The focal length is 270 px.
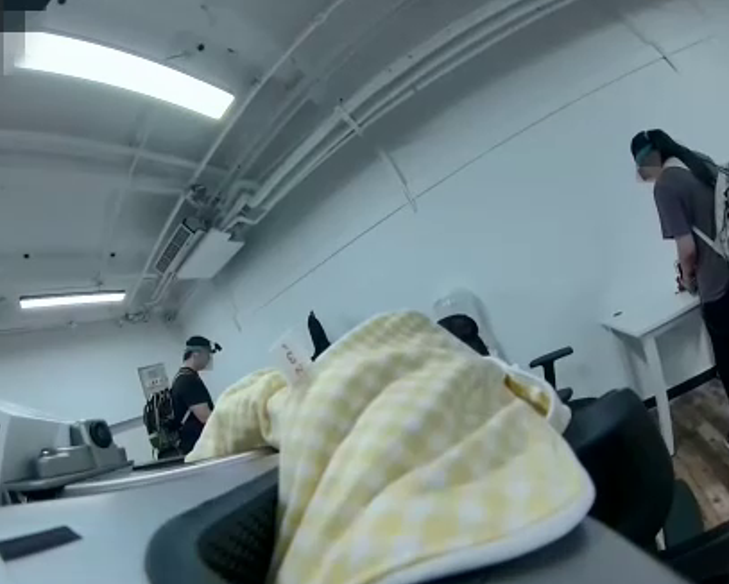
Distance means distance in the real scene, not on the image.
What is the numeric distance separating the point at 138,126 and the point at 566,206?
3196 mm

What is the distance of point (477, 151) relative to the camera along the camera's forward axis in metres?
1.810

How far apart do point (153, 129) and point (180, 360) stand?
351.2 centimetres

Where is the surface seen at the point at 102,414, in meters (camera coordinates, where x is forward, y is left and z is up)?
(2.358, 3.430, -1.596)

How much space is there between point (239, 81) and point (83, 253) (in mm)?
2514

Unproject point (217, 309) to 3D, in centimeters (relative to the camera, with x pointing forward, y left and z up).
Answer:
(341.0, 204.7, -22.0)

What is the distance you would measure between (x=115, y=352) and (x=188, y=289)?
1.488m

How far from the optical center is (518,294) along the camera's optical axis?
67.60 inches

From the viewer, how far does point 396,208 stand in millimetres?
2127

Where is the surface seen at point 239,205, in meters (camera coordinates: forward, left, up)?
(2.217, 1.111, 0.803)

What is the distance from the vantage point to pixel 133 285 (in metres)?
2.818

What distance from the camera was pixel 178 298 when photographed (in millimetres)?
3802

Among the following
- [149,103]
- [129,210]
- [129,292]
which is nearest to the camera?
[149,103]

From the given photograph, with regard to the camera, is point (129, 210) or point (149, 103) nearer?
point (149, 103)

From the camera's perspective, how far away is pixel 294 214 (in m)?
2.657

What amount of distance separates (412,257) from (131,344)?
4145 millimetres

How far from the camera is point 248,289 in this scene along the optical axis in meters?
3.048

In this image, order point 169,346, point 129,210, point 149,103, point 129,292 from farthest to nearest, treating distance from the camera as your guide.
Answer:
point 169,346
point 129,292
point 129,210
point 149,103

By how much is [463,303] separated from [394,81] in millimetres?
1556

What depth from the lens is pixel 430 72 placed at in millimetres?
1563

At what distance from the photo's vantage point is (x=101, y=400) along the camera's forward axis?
7.962 feet

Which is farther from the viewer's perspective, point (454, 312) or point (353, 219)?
point (353, 219)
